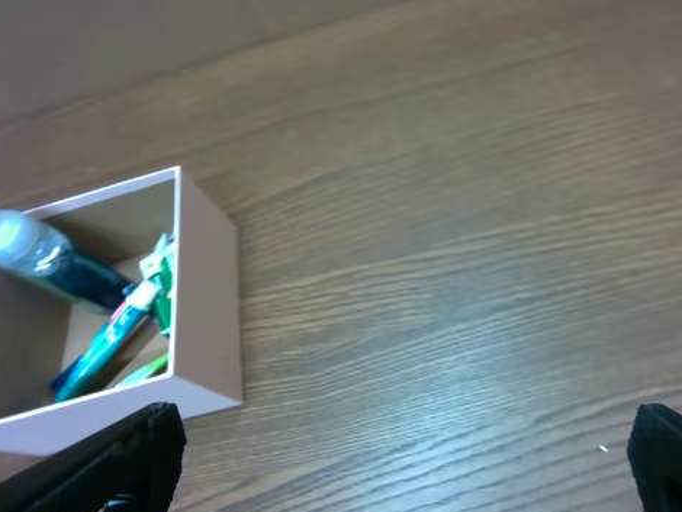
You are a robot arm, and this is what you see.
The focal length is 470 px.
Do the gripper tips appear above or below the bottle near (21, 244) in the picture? below
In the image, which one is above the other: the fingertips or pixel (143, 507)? the fingertips
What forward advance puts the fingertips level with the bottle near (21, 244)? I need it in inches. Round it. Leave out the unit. 11
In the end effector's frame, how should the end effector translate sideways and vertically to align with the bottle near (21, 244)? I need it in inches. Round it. left 12; down 3
